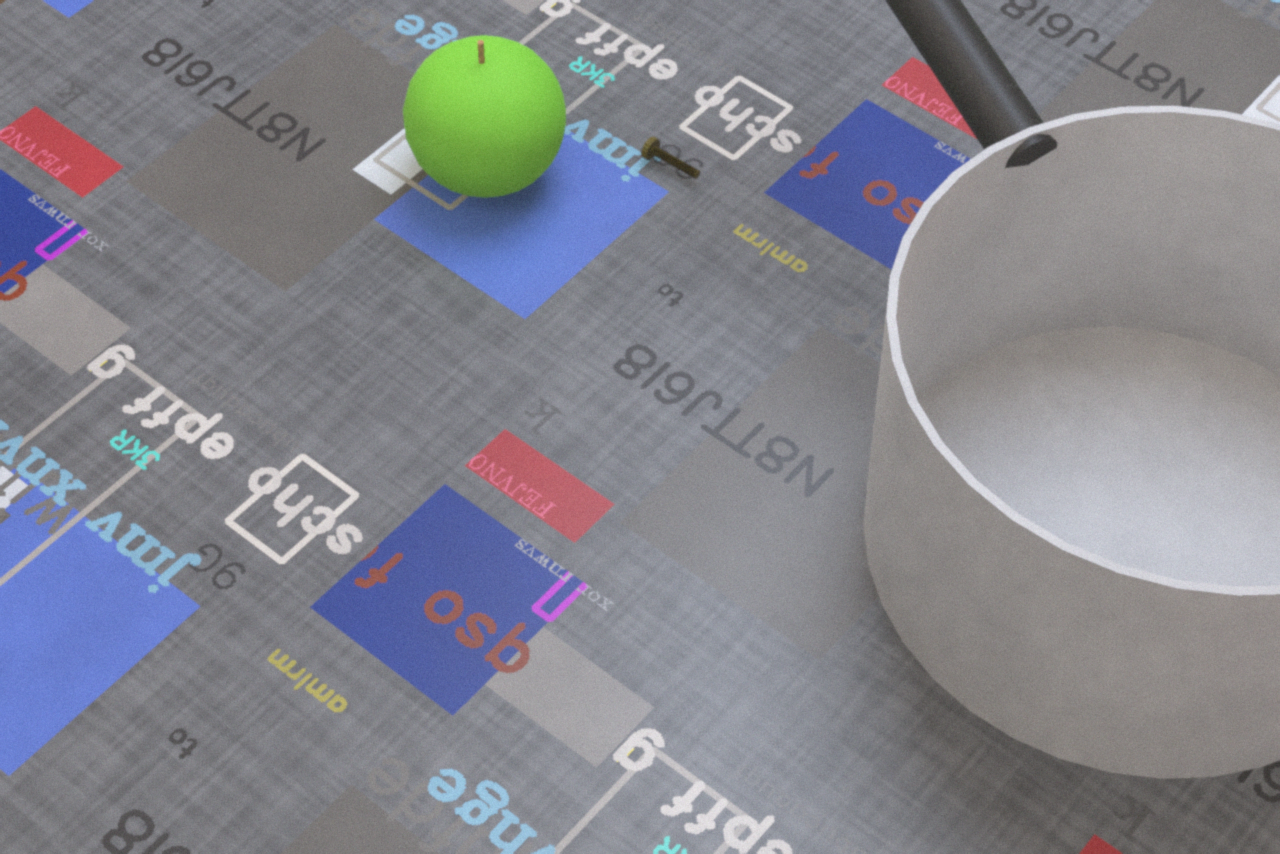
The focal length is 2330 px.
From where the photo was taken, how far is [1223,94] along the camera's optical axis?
965 millimetres

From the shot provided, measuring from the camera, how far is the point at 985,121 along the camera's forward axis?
79.8 centimetres

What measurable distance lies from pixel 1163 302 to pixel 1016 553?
0.669 ft

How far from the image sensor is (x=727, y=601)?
811 mm

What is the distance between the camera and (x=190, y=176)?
93.0 centimetres

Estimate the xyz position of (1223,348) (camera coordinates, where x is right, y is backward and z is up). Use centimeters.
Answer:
(21.9, -87.7, 3.0)

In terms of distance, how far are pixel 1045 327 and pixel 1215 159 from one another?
3.92 inches

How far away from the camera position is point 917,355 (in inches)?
32.81

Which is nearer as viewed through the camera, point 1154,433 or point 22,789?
point 22,789

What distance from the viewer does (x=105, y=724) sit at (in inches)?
30.63

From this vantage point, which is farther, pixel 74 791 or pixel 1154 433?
pixel 1154 433

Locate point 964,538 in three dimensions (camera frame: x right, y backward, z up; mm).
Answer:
(100, -721, -34)

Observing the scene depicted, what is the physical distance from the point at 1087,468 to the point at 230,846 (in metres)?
0.330

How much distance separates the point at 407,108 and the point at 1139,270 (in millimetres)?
284

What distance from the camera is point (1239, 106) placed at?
3.154ft

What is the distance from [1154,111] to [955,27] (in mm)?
74

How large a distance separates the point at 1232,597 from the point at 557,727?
0.753 feet

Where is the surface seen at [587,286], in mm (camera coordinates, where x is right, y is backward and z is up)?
(-20, -897, 54)

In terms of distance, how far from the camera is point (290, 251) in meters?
0.906

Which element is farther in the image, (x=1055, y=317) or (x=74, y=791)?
(x=1055, y=317)

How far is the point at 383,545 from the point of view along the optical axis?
2.701ft
